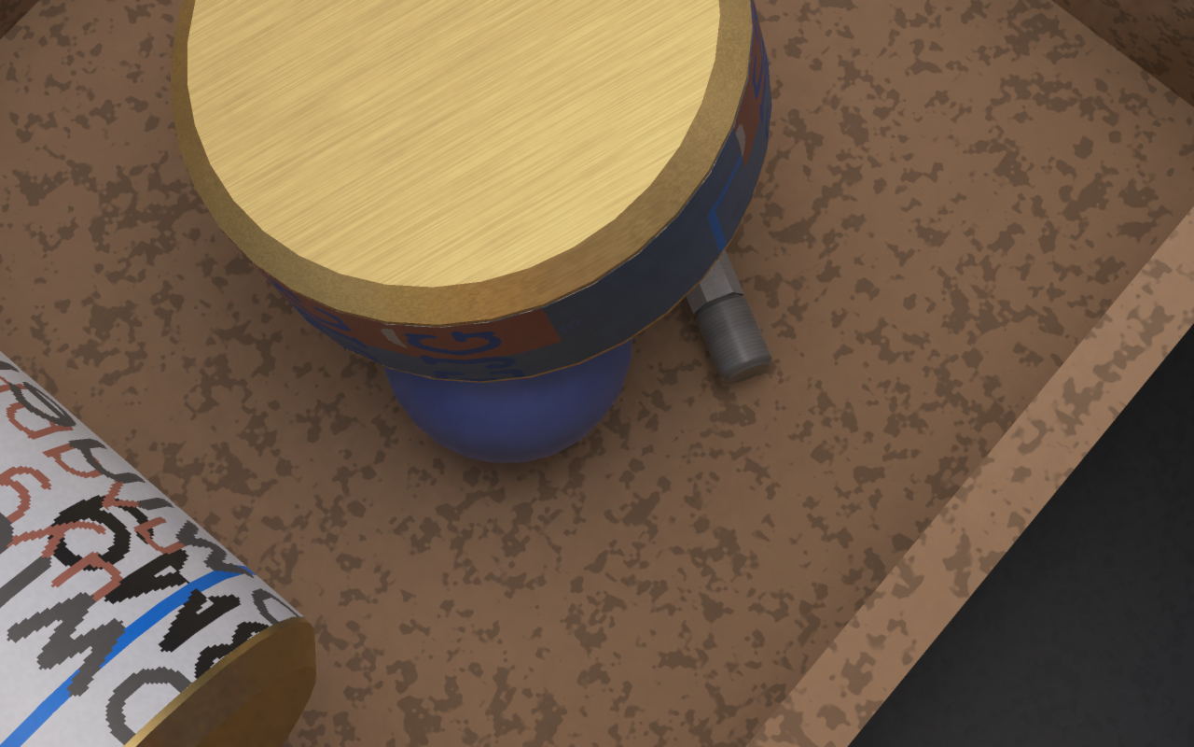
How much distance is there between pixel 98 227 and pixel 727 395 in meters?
0.112

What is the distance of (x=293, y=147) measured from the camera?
0.308 meters

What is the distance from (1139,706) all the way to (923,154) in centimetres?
10.0

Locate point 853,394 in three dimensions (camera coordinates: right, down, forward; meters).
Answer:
(0.043, 0.004, 0.371)

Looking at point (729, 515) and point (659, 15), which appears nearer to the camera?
point (659, 15)

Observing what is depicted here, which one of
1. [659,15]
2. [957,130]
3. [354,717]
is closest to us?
[659,15]

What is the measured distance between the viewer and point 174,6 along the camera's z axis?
15.36 inches

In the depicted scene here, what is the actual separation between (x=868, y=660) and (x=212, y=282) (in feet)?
0.477

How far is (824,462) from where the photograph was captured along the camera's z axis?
0.368 metres

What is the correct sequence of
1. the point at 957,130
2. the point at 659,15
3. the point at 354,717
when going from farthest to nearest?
the point at 957,130, the point at 354,717, the point at 659,15

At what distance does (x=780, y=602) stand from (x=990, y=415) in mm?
48

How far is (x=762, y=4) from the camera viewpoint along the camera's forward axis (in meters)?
0.390

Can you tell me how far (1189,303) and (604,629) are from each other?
11.3cm

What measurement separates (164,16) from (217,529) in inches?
3.68

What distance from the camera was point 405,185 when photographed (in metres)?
0.303

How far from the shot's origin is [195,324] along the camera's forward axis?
0.375m

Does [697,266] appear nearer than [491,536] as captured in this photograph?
Yes

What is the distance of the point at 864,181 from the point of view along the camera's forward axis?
381 mm

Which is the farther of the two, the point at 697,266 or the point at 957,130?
the point at 957,130

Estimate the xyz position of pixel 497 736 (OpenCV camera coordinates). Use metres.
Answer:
(-0.016, 0.059, 0.356)

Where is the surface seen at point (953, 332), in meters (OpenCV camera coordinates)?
(0.061, -0.007, 0.374)

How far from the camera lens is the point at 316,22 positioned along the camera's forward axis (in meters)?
0.313

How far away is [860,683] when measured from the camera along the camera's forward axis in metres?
0.287
